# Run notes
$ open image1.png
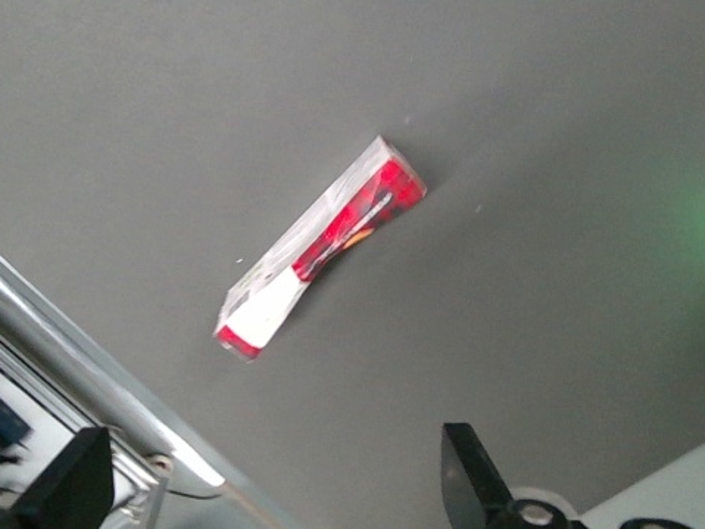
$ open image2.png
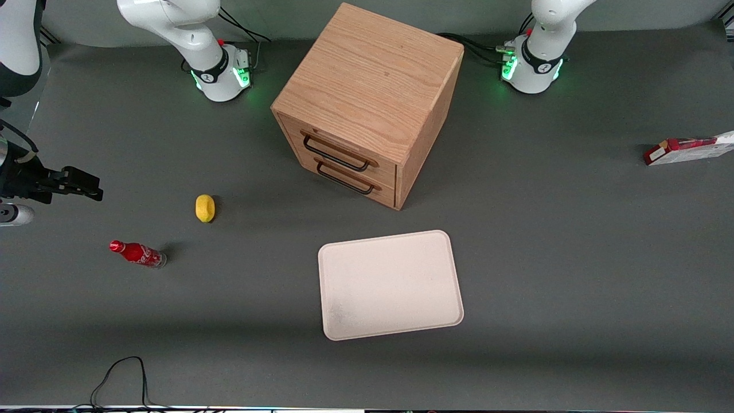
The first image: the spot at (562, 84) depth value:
529mm.
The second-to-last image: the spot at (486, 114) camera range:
532mm.
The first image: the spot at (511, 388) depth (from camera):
653mm.
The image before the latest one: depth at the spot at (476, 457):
131mm.
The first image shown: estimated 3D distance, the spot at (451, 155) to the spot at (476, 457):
443mm.
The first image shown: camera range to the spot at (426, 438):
670mm.
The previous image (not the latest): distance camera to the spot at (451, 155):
544mm.
